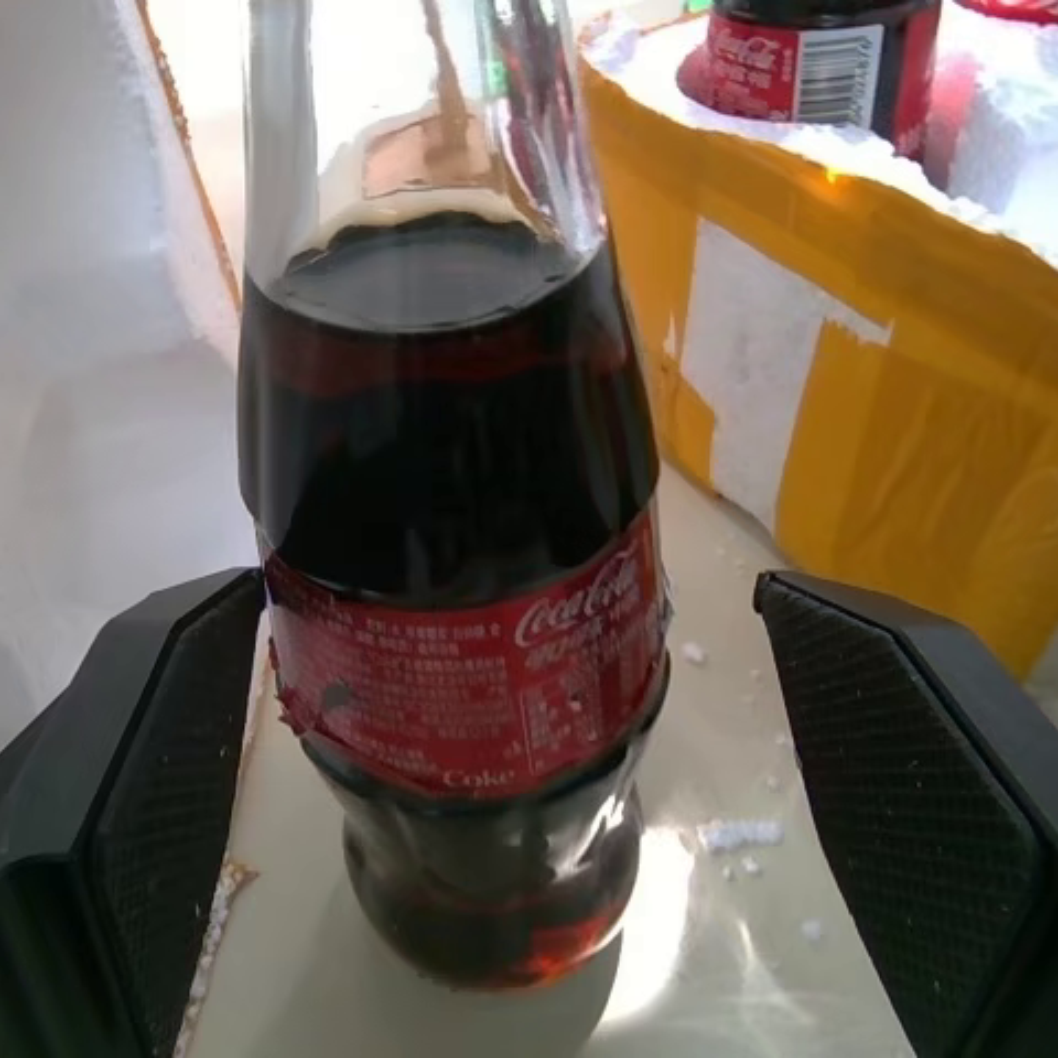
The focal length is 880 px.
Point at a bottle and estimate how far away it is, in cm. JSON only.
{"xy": [448, 457], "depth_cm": 8.6}
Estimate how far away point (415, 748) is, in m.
0.10
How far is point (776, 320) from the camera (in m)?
0.18
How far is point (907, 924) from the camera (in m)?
0.07
